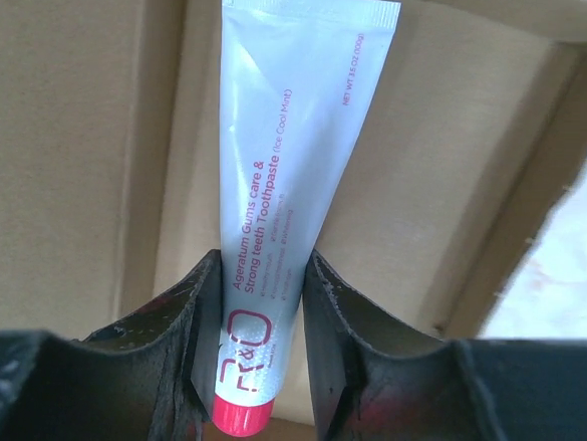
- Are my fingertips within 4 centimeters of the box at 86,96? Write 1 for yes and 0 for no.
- 0
